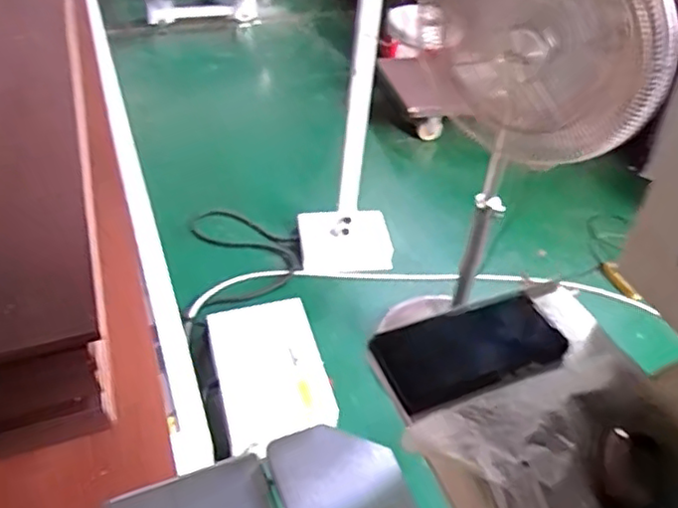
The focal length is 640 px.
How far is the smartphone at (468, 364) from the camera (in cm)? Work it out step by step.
Edge pixels: (385, 380), (548, 320)
Real span across the line of sight ≈ 14.8 cm
Apparent span = √((548 - 385)² + (380 - 320)²) = 174 px
Distance = focal length × real span / apparent span = 640 × 14.8 / 174 = 54.4 cm
